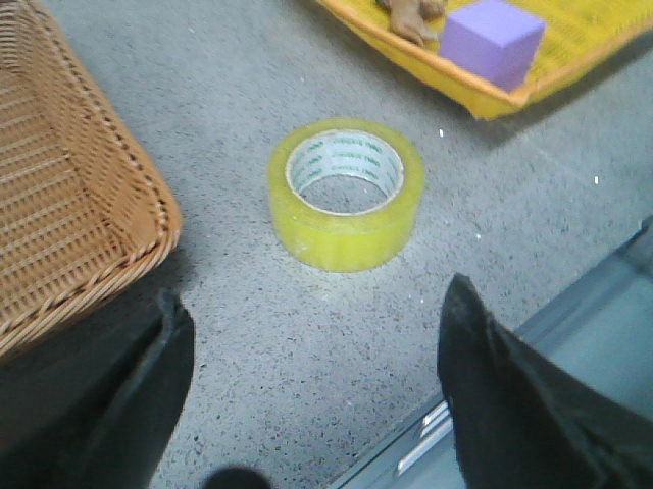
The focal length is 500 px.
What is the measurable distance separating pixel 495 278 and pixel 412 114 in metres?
0.174

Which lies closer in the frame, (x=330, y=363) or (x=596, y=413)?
(x=596, y=413)

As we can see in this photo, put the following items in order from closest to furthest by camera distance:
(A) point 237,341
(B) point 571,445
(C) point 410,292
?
(B) point 571,445 → (A) point 237,341 → (C) point 410,292

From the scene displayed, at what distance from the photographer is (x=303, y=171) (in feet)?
1.256

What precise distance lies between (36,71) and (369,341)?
0.360 m

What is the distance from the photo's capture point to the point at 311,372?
0.309 meters

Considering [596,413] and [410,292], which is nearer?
[596,413]

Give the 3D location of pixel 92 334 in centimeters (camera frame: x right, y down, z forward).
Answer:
(-15.0, 7.2, 32.2)

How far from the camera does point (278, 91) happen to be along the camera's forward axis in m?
0.469

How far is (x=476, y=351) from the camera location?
95 millimetres

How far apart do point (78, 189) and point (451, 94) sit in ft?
0.981

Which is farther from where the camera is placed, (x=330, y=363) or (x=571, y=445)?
(x=330, y=363)

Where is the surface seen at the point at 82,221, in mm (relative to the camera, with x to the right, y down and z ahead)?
(-174, 0, 358)

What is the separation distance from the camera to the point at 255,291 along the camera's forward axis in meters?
0.343

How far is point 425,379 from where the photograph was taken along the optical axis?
306 mm

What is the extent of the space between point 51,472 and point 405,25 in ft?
1.586

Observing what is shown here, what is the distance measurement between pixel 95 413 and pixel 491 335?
67mm

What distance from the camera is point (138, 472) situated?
0.285 ft

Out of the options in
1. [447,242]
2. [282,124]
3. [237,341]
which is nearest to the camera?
[237,341]

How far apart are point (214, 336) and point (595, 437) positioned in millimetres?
281

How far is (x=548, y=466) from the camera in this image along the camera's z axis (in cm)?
7.3

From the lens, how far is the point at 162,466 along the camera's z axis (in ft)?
0.910

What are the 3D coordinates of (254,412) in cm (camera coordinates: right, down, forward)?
(-4.3, 11.1, 29.4)
